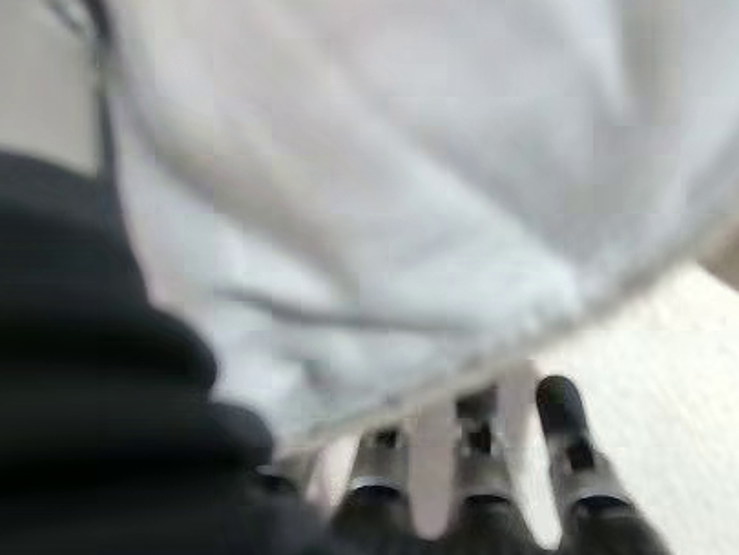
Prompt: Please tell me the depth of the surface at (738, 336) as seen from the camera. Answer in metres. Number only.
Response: 0.212

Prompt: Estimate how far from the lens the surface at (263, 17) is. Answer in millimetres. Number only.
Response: 138

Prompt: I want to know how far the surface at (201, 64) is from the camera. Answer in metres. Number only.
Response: 0.137

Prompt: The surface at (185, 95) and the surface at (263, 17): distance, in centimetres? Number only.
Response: 2.7

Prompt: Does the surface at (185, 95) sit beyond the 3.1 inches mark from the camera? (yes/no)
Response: Yes

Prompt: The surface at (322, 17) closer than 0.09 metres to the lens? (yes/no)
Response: No

